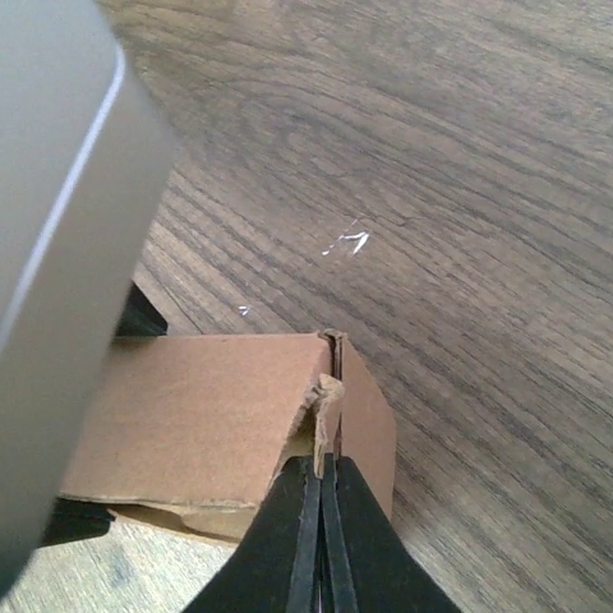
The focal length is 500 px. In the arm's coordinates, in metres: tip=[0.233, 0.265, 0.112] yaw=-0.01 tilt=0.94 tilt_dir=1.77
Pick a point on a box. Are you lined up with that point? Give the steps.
Box: pixel (198, 418)
Spot straight below the gripper: (318, 486)
Error right in the image ≈ -0.023 m
Error up in the image ≈ 0.013 m
Image right, in the arm's axes = (cos(yaw), sin(yaw)) = (cos(-0.01), sin(-0.01)) = (1.000, -0.010)
Image up, in the arm's axes = (-sin(yaw), cos(yaw)) = (0.010, 1.000)
Move = error right × image right + error up × image up = -0.023 × (1.000, -0.010) + 0.013 × (0.010, 1.000) = (-0.023, 0.013) m
New position = tip + move = (0.233, 0.265) + (-0.023, 0.013) = (0.210, 0.278) m
Distance to move = √((-0.023)² + 0.013²) = 0.026 m
Lined up (within 0.02 m)? 0.026 ≥ 0.02, so no
